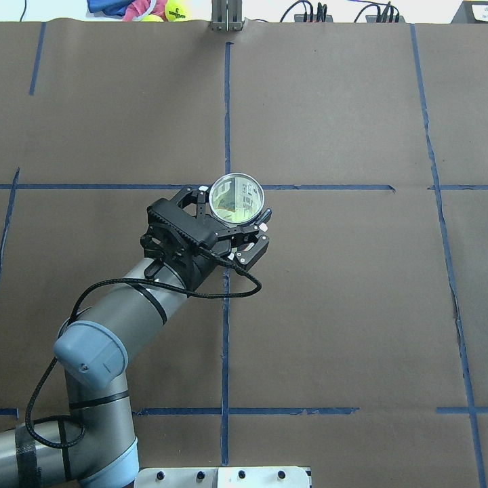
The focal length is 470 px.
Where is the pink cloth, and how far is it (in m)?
(137, 8), 1.161 m
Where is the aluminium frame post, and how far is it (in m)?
(226, 15), 0.992 m
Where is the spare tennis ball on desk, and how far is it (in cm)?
(174, 10), 112.0 cm
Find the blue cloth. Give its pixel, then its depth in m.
(114, 9), 1.173 m
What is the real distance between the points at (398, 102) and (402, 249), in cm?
32.1
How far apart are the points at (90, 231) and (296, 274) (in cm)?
38.1
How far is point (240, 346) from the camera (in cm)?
79.0
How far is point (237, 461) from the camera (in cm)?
72.7
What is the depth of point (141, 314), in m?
0.531
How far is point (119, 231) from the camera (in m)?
0.865
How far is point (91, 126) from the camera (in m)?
0.942
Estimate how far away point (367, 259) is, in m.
0.851
